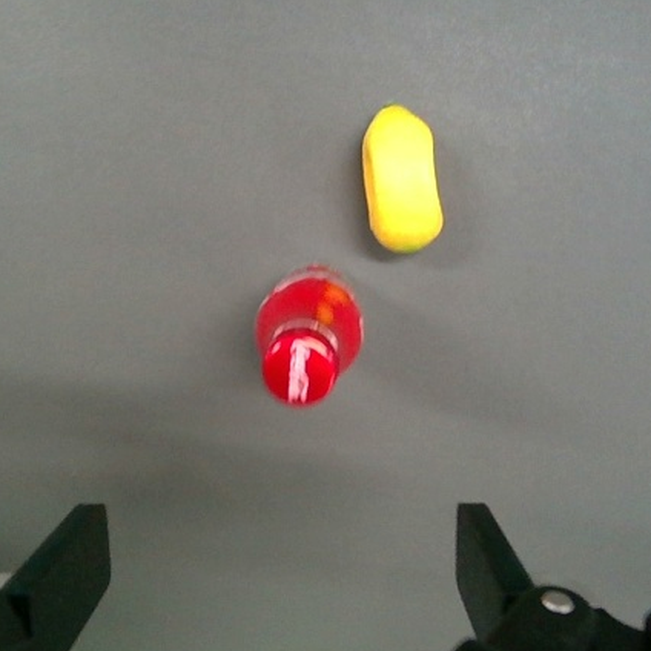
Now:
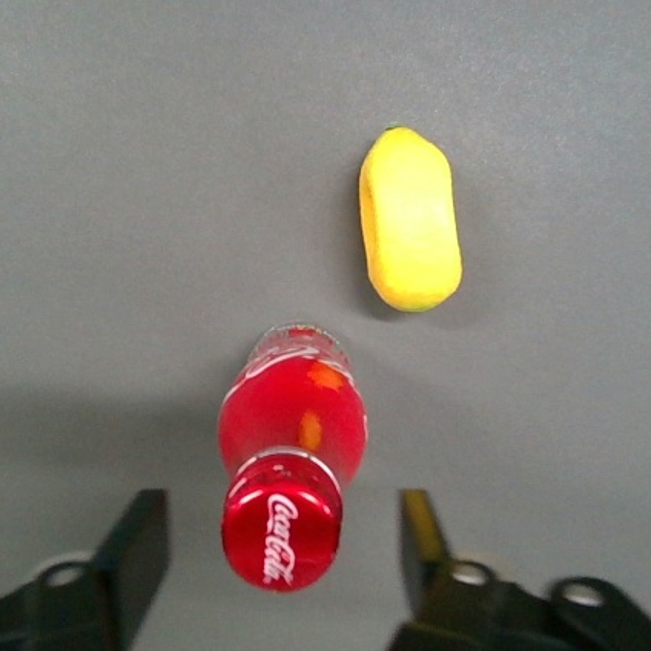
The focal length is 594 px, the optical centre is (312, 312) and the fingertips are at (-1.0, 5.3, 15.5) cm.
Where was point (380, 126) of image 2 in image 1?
[378, 104]
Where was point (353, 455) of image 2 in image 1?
[354, 345]
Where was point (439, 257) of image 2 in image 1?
[424, 207]
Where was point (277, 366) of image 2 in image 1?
[298, 283]
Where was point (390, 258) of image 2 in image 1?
[385, 208]
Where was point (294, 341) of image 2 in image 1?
[308, 269]
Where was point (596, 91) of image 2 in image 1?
[557, 72]
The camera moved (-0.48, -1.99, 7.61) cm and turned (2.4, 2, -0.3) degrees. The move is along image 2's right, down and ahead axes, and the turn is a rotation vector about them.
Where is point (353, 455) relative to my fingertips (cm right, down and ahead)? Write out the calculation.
In image 1: (354, 345)
Lens distortion: small
Corrected for the turn = (354, 345) rotated by (-2.4, -2, 0.3) degrees = (333, 370)
Parallax in y = 370 - 455 = -85 px
Pixels from centre = 370 - 312 = 58 px
Depth = (focal length * move down - pixels from centre * move ahead) / parallax = (594 * (-1.99) - 58 * 7.61) / (-85) = (-1182.06 - 441.38) / (-85) = -1623.44 / (-85) = 19.1 cm
Right of the camera = (x - centre x) * depth / focal length = (353 - 312) * 19.1 / 594 = 1.3 cm
Down from the camera = (y - centre y) * depth / focal length = (455 - 312) * 19.1 / 594 = 4.6 cm
From the fingertips = (right, down, depth) - fingertips = (1.3, 4.6, 19.1) - (-1.0, 5.3, 15.5) = (2.3, -0.7, 3.6) cm
Between the fingers? no
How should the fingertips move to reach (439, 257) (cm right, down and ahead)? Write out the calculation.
In image 1: (424, 207)
Lens distortion: small
Corrected for the turn = (424, 207) rotated by (-2.4, -2, 0.3) degrees = (402, 234)
Parallax in x = 402 - 439 = -37 px
Pixels from centre = 402 - 312 = 90 px
Depth = (focal length * move right - pixels from centre * move ahead) / parallax = (594 * (-0.48) - 90 * 7.61) / (-37) = (-285.12 - 684.9) / (-37) = -970.02 / (-37) = 26.2 cm
Right of the camera = (x - centre x) * depth / focal length = (439 - 312) * 26.2 / 594 = 5.6 cm
Down from the camera = (y - centre y) * depth / focal length = (257 - 312) * 26.2 / 594 = -2.4 cm
From the fingertips = (right, down, depth) - fingertips = (5.6, -2.4, 26.2) - (-1.0, 5.3, 15.5) = (6.6, -7.7, 10.7) cm
Between the fingers? no
